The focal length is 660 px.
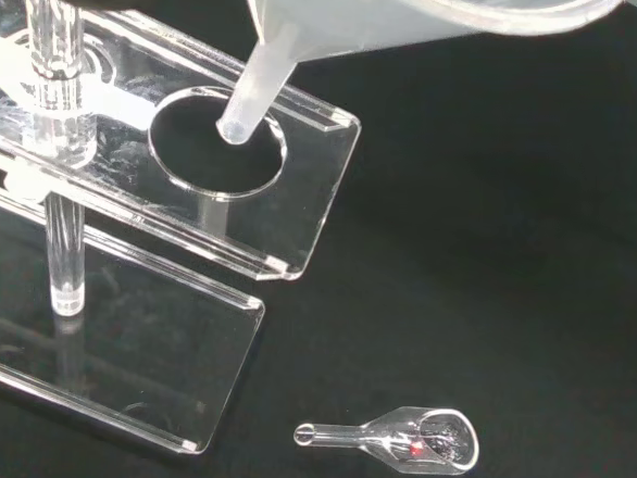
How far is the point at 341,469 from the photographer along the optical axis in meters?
0.37

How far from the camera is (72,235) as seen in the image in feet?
0.98

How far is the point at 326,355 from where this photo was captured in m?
0.40

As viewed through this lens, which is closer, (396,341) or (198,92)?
(198,92)

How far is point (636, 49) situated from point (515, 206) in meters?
0.29

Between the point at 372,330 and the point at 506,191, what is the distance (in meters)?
0.18

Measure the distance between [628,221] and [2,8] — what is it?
480 millimetres

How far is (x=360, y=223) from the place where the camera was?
18.09 inches

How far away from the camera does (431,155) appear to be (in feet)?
1.68

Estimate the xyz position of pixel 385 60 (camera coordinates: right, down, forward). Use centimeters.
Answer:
(5.6, -15.0, 55.3)

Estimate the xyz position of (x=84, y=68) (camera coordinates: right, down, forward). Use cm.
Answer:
(-7.8, -5.7, 22.6)

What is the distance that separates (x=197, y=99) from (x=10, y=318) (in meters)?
0.20

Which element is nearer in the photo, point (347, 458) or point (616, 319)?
point (347, 458)

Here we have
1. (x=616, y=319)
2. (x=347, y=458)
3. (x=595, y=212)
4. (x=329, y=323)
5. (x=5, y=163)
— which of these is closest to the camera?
(x=5, y=163)

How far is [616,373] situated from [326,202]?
32.8 centimetres

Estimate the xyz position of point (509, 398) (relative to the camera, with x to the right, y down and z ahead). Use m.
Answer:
(0.121, 0.101, 0.423)

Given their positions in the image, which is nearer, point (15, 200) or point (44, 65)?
point (44, 65)

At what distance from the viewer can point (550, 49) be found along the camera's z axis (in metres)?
0.63

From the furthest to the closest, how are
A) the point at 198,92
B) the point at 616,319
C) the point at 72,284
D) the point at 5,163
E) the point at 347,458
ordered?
the point at 616,319 > the point at 347,458 > the point at 72,284 > the point at 198,92 > the point at 5,163

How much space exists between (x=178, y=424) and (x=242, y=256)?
0.18 meters

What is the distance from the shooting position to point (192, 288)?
15.62 inches

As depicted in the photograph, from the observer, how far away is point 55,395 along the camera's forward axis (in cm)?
34.5

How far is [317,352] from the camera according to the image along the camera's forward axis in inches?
15.76
